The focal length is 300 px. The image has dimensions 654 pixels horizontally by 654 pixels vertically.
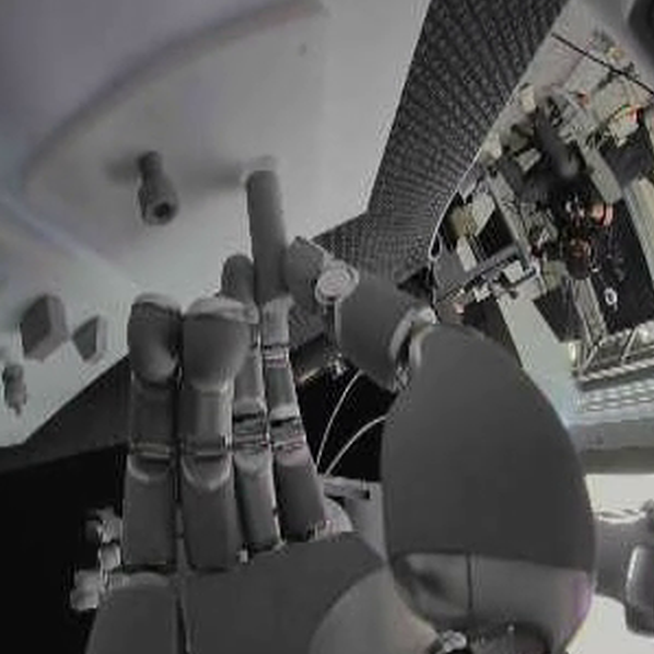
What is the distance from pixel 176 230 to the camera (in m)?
0.134

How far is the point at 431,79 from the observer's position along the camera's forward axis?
0.142m

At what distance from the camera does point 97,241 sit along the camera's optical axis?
0.343ft

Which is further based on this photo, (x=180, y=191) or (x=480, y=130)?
(x=480, y=130)

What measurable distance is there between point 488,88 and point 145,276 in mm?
245

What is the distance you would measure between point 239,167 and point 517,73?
20.3cm

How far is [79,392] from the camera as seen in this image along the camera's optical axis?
0.206 meters

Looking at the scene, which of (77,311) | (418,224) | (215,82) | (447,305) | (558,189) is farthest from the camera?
(558,189)

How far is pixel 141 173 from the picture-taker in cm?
9.1

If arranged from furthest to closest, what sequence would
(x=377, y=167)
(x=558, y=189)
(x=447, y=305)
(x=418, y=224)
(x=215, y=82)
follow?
(x=558, y=189) > (x=447, y=305) > (x=418, y=224) > (x=377, y=167) > (x=215, y=82)

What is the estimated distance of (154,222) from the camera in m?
0.088

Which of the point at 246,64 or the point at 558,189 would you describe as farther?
the point at 558,189

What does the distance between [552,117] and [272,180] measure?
269.7cm

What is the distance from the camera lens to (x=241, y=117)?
0.102 m

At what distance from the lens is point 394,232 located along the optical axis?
34.0 centimetres

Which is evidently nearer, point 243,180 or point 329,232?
point 243,180

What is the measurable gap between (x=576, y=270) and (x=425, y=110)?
241.8 centimetres

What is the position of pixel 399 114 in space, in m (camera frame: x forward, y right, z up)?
(0.160, 0.043, 0.105)

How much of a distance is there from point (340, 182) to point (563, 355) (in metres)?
3.480

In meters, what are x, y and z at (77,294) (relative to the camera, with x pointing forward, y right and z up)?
(0.117, -0.126, 0.017)

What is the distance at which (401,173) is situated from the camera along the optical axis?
0.225 meters

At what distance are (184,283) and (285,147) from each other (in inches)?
3.95

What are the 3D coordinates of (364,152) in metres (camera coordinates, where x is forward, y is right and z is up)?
(0.172, 0.023, 0.088)
